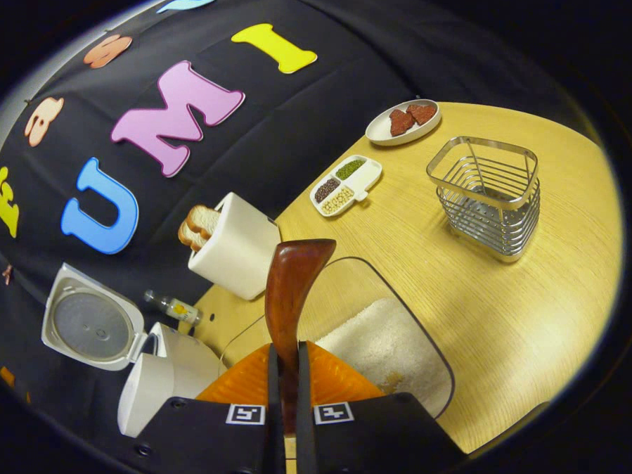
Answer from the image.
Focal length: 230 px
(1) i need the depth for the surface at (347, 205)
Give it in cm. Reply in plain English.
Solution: The estimated depth of the surface at (347, 205) from the camera is 41.3 centimetres.
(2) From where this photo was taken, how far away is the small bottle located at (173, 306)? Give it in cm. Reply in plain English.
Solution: Seen from the camera, the small bottle located at (173, 306) lies at a depth of 52.9 centimetres.
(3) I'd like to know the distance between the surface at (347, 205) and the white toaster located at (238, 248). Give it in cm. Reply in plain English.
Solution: The distance separating the surface at (347, 205) and the white toaster located at (238, 248) is roughly 21.7 centimetres.
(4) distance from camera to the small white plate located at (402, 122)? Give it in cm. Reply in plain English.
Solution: The camera is separated from the small white plate located at (402, 122) by 43.2 centimetres.
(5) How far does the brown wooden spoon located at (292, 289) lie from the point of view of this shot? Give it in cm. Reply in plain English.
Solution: The brown wooden spoon located at (292, 289) sits 10.0 centimetres from the camera.
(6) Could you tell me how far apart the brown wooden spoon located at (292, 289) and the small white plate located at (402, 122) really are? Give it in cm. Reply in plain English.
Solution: In the real scene, the brown wooden spoon located at (292, 289) and the small white plate located at (402, 122) are separated by 51.5 centimetres, point to point.
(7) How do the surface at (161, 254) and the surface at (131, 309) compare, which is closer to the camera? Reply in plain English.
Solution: Weighing the surface at (161, 254) against the surface at (131, 309) for camera distance, the nearer is the surface at (131, 309).
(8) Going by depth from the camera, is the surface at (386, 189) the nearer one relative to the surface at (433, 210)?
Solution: no
